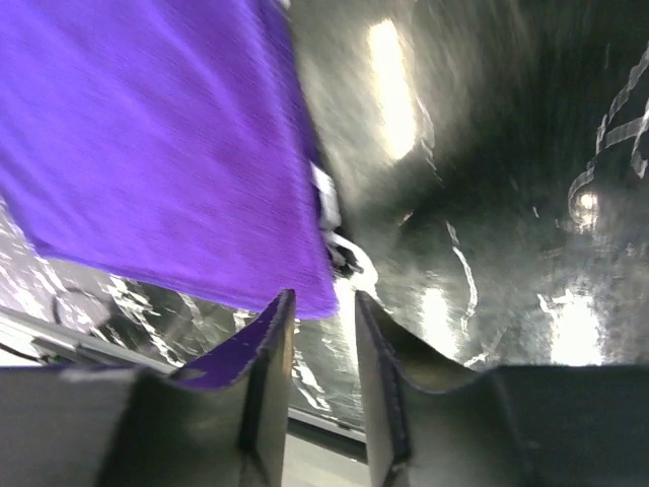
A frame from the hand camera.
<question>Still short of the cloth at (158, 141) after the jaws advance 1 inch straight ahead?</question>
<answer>Yes</answer>
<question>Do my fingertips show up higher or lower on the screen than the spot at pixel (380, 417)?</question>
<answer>Higher</answer>
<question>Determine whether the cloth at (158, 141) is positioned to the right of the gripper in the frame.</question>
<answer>No</answer>
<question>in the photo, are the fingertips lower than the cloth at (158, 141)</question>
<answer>Yes</answer>
